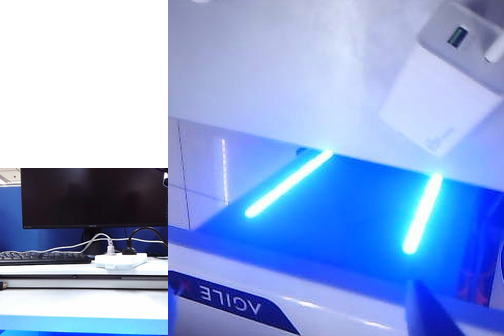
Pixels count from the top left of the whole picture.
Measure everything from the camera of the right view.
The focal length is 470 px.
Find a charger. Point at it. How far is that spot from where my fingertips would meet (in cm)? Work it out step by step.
Where the fingertips would meet: pixel (290, 287), depth ≈ 9.6 cm
Charger: pixel (453, 79), depth ≈ 19.7 cm
Forward = object depth - fingertip depth = 19.7 - 9.6 = 10.1 cm
Right of the fingertips ≈ 5.9 cm
Down from the fingertips ≈ -4.8 cm
Distance = √(forward² + right² + down²) = √(10.1² + 5.9² + (-4.8)²) = 12.6 cm
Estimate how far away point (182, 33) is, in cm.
32.1
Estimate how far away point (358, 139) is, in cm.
29.5
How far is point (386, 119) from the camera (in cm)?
24.1
